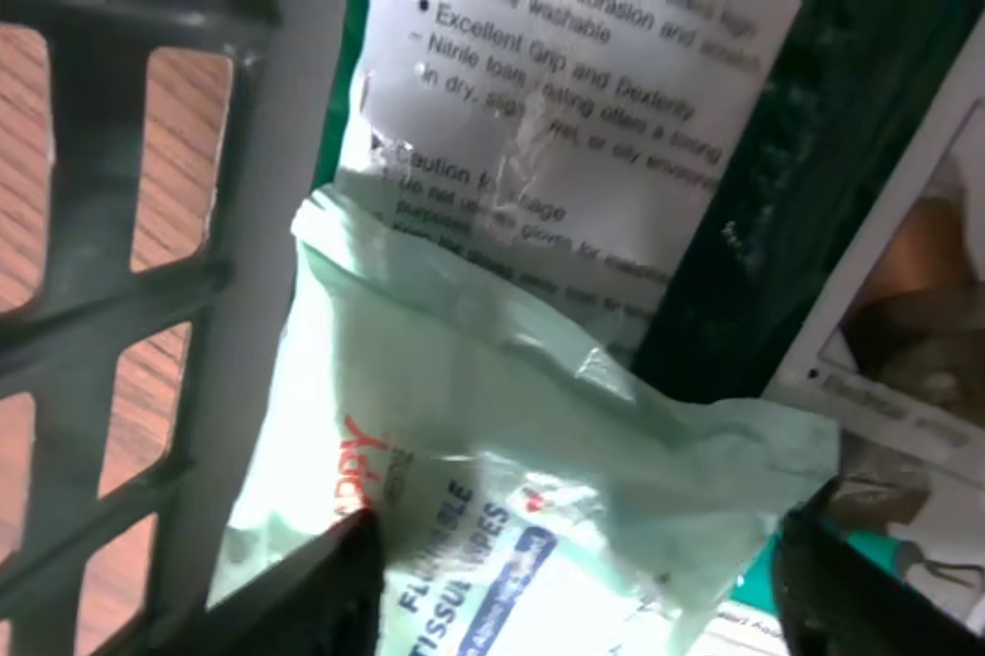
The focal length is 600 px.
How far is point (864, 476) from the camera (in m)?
0.099
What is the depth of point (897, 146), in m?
0.081
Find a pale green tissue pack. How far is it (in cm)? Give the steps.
Location: (580, 498)
Endpoints: (272, 394), (719, 602)
Size in the image = √((719 − 272)² + (602 − 394)²) = 493 px
Physical size ≈ 7.5 cm
Distance = focal length × physical size / size in the image = 600 × 7.5 / 493 = 9.1 cm
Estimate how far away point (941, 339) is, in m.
0.091
